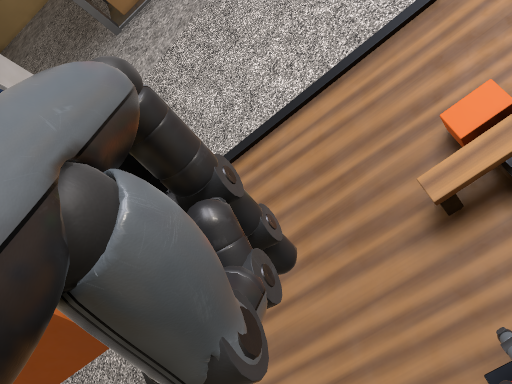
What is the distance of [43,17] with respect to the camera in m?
4.42

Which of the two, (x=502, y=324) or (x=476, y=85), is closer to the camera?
(x=502, y=324)

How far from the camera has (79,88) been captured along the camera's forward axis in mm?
103

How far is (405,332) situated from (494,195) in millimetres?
226

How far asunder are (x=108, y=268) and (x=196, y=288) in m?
0.02

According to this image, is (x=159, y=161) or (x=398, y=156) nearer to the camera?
(x=159, y=161)

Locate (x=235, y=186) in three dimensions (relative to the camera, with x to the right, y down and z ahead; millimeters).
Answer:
(-7, -2, 156)

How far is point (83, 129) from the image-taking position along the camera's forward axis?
0.09m

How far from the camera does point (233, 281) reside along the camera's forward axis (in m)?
0.13

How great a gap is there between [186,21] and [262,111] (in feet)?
3.56

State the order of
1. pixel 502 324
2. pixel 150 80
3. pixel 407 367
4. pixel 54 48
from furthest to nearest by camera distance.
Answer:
1. pixel 54 48
2. pixel 150 80
3. pixel 407 367
4. pixel 502 324

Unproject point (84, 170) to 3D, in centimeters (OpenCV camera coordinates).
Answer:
(-3.2, -0.4, 8.7)

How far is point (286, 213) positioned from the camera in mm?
837

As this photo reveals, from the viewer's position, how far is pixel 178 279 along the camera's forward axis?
3.56 inches

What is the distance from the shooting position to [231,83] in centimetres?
243.6

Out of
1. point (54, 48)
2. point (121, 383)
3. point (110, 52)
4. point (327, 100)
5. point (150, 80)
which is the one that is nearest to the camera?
point (327, 100)

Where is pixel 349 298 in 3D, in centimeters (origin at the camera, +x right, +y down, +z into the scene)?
(14.2, 16.2, 70.9)

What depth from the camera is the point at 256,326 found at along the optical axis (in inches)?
4.50

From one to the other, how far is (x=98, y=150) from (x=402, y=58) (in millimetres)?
814

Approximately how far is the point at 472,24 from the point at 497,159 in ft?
0.99

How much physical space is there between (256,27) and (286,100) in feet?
1.92

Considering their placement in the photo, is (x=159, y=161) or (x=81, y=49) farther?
(x=81, y=49)

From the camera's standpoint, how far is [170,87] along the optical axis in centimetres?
274.5
